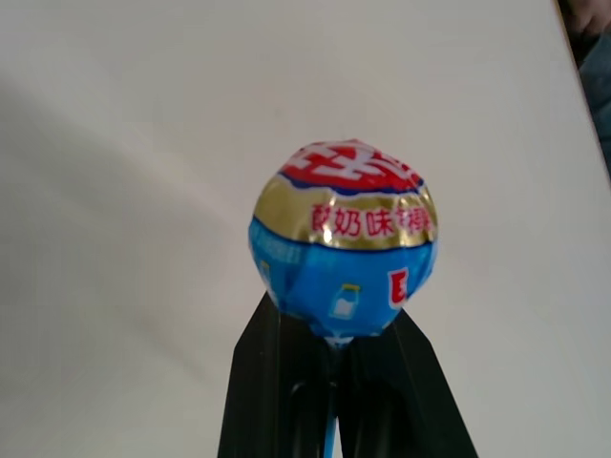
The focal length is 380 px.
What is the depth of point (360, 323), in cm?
6.2
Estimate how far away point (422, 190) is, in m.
0.069
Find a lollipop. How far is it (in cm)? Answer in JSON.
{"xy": [342, 231], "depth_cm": 5.9}
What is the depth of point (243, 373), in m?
0.062
